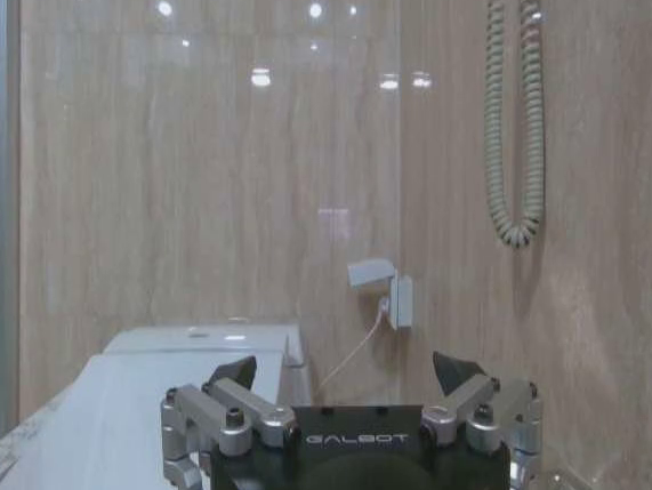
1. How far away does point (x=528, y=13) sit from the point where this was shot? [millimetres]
Approx. 307 mm.
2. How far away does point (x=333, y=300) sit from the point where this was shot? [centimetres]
Approx. 96.0 cm.
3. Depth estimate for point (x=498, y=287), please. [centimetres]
Approx. 37.0 cm.
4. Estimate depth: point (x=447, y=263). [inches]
Approx. 21.1 in.
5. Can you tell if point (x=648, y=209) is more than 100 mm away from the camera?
Yes.
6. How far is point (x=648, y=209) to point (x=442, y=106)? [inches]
Approx. 15.3 in.
